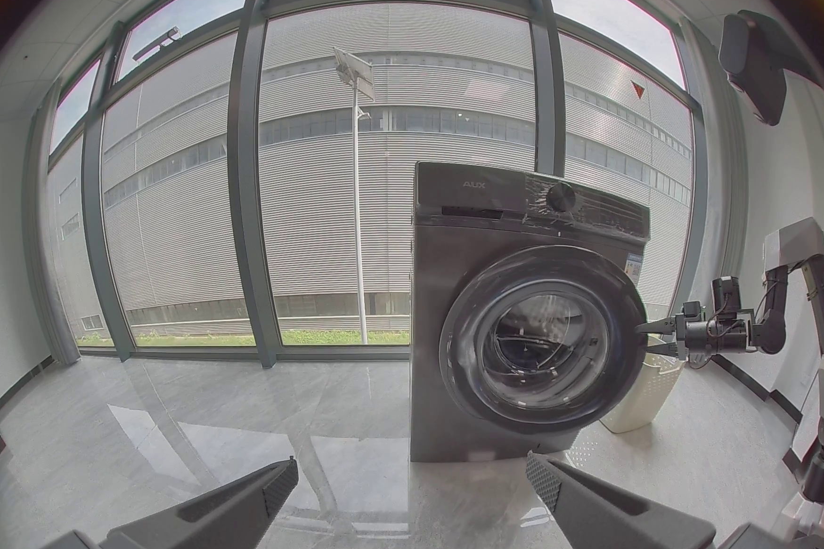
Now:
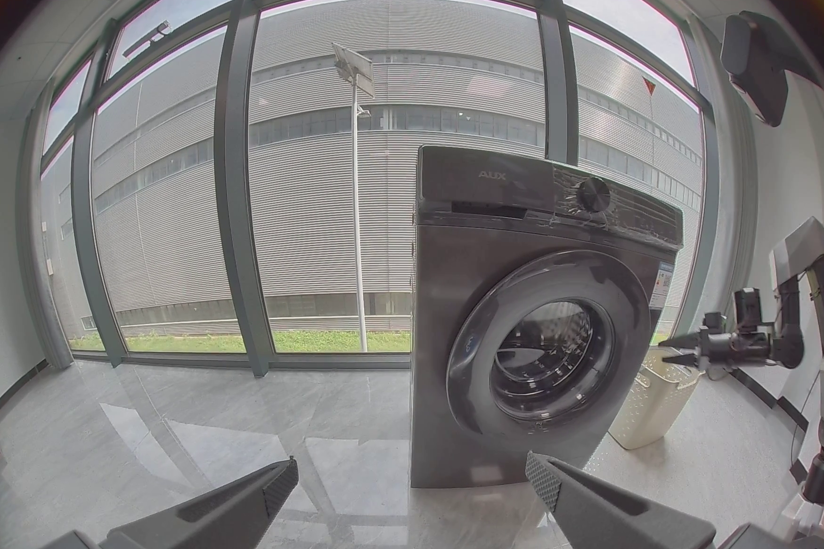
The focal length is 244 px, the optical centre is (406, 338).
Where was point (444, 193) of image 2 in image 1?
[435, 199]
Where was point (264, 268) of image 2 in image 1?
[270, 266]
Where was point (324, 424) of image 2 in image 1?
[330, 409]
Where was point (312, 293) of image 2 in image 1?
[318, 288]
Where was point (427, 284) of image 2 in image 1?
[423, 281]
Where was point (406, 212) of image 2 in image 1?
[405, 211]
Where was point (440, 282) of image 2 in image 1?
[434, 279]
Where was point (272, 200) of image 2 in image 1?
[275, 200]
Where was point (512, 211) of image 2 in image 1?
[493, 213]
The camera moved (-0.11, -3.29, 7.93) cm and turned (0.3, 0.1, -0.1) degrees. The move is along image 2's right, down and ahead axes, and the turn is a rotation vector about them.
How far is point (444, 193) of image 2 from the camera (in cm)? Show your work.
Same point in image 1: (435, 199)
Lens distortion: too large to triangulate
Depth ≈ 31.7 cm
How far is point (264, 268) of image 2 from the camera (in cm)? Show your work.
Same point in image 1: (270, 266)
Lens distortion: too large to triangulate
Depth ≈ 110.1 cm
